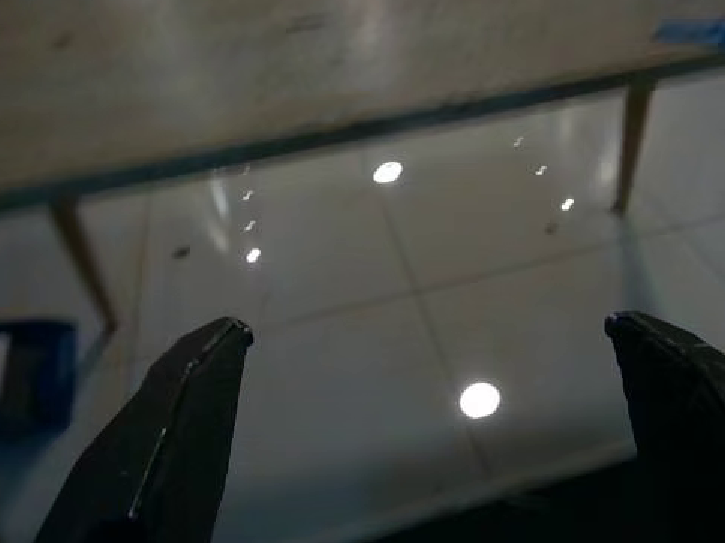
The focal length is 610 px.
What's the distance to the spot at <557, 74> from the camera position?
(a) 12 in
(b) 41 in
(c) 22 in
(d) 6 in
a

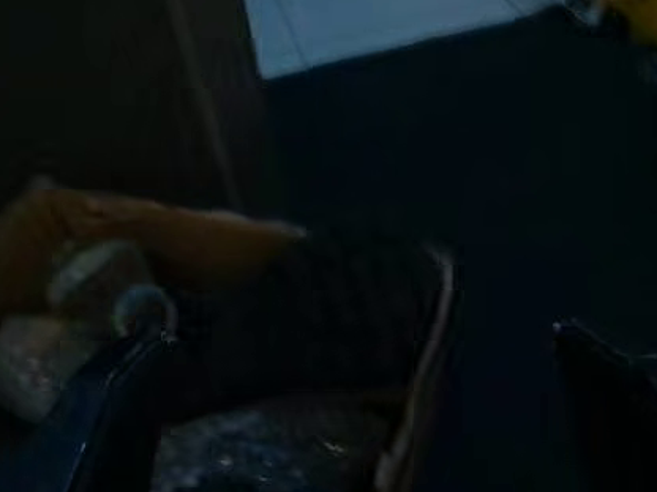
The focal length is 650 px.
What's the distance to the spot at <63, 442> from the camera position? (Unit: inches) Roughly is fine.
3 in

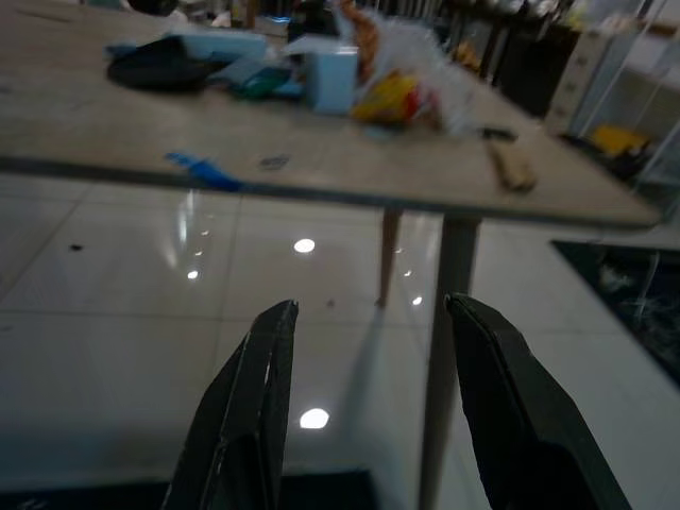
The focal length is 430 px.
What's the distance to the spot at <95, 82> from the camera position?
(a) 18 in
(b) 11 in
a

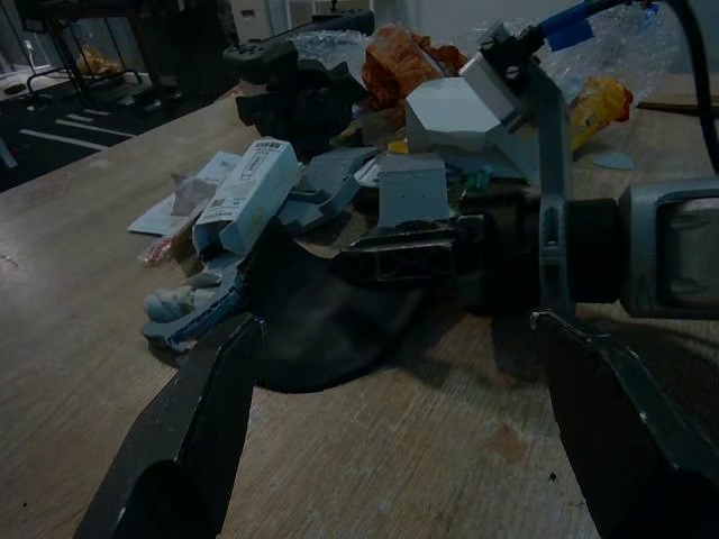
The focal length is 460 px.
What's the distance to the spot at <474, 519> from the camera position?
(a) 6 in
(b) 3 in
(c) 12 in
a

